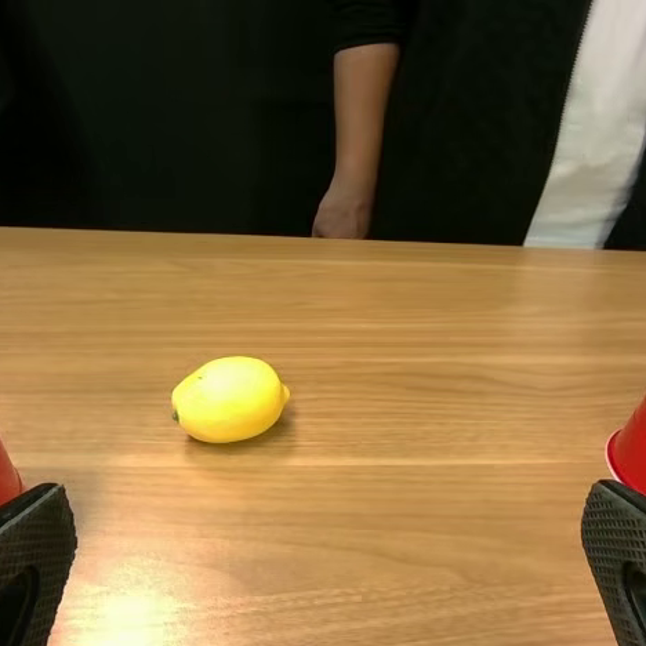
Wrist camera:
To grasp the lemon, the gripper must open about 6 cm.
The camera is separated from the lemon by 30 cm.
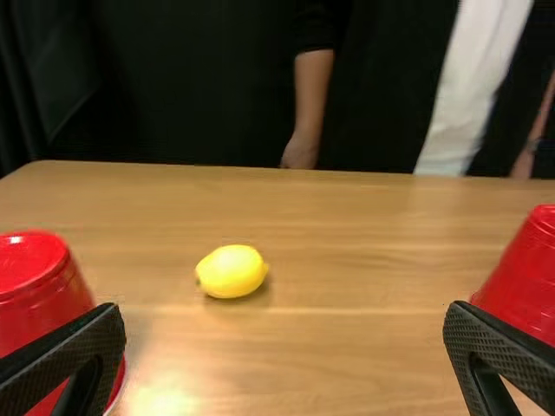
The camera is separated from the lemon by 31 cm.
